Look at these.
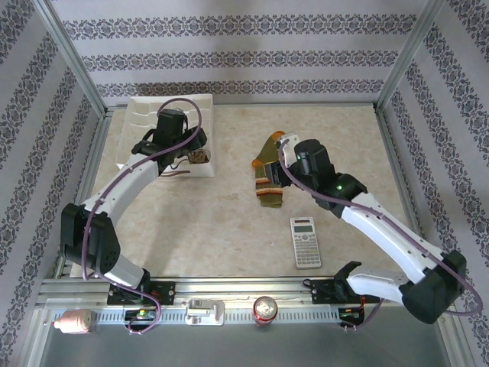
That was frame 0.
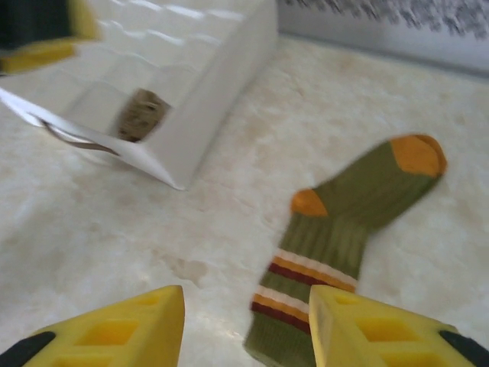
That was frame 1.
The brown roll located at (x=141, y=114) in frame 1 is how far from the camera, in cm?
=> 34.8 centimetres.
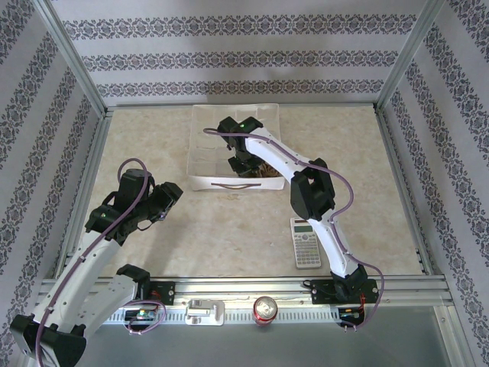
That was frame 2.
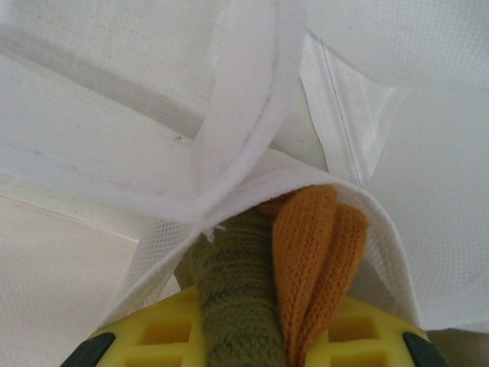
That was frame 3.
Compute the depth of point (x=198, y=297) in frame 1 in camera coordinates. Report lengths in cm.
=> Roughly 33.1 centimetres.
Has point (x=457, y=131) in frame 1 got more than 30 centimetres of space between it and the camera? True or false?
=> true
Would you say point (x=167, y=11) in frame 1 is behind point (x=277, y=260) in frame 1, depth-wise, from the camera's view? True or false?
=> true
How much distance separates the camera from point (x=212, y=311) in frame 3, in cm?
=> That's 6.3 centimetres.
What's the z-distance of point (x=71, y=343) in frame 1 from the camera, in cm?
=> Close to 6.0 centimetres.
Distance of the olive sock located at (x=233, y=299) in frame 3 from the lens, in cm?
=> Around 6.3 centimetres.
